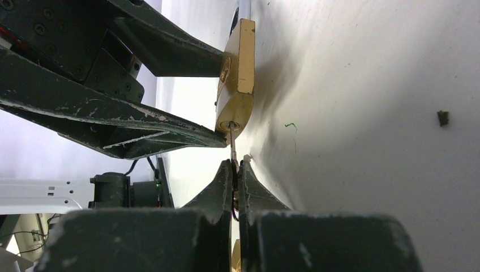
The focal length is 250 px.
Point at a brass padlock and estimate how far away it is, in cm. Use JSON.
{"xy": [237, 73], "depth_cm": 12.4}
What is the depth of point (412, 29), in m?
0.08
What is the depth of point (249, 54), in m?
0.13
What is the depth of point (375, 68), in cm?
9.0
